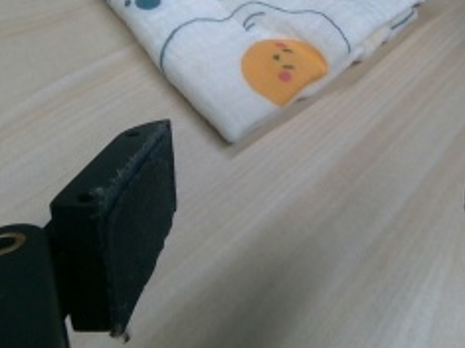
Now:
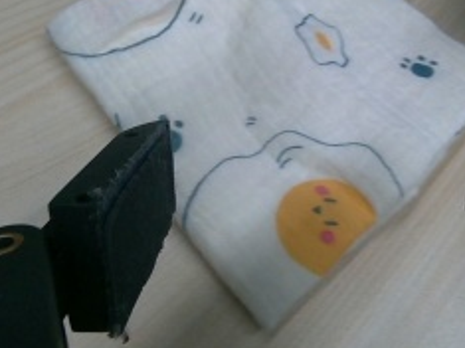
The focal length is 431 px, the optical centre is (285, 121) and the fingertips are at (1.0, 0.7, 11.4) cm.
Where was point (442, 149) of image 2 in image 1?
[386, 24]
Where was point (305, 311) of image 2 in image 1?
[266, 139]
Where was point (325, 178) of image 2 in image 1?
[284, 38]
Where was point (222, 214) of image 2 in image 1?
[194, 54]
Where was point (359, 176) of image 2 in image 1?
[313, 34]
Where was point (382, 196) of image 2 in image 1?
[333, 49]
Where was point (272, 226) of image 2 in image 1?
[237, 67]
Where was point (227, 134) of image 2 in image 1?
[200, 2]
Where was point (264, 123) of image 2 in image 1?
out of view
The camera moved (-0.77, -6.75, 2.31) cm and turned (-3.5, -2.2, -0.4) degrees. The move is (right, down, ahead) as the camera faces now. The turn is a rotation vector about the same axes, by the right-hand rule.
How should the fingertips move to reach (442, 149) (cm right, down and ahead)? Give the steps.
Match in image 1: (386, 24)
Lens distortion: small
Corrected for the turn = (386, 24) rotated by (3.5, 2.2, 0.4) degrees = (406, -4)
Shift in y = -4 - 149 = -153 px
Pixels from centre = -4 - 121 = -125 px
Depth = (focal length * move down - pixels from centre * move ahead) / shift = (431 * (-6.75) - (-125) * 2.31) / (-153) = (-2909.25 - (-288.75)) / (-153) = -2620.5 / (-153) = 17.1 cm
Right of the camera = (x - centre x) * depth / focal length = (442 - 285) * 17.1 / 431 = 6.2 cm
Down from the camera = (y - centre y) * depth / focal length = (149 - 121) * 17.1 / 431 = 1.1 cm
Offset = (right, down, depth) - fingertips = (6.2, 1.1, 17.1) - (1.0, 0.7, 11.4) = (5.2, 0.4, 5.7) cm
Would the fingertips close on that exact spot? no
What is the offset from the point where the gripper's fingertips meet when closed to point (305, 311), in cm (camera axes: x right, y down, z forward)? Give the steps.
Match in image 1: (266, 139)
Lens distortion: small
Corrected for the turn = (266, 139) rotated by (3.5, 2.2, 0.4) degrees = (283, 113)
Shift in y = 113 - 311 = -198 px
Pixels from centre = 113 - 121 = -8 px
Depth = (focal length * move down - pixels from centre * move ahead) / shift = (431 * (-6.75) - (-8) * 2.31) / (-198) = (-2909.25 - (-18.48)) / (-198) = -2890.77 / (-198) = 14.6 cm
Right of the camera = (x - centre x) * depth / focal length = (305 - 285) * 14.6 / 431 = 0.7 cm
Down from the camera = (y - centre y) * depth / focal length = (311 - 121) * 14.6 / 431 = 6.4 cm
Offset = (right, down, depth) - fingertips = (0.7, 6.4, 14.6) - (1.0, 0.7, 11.4) = (-0.3, 5.7, 3.2) cm
Would the fingertips close on that exact spot? no
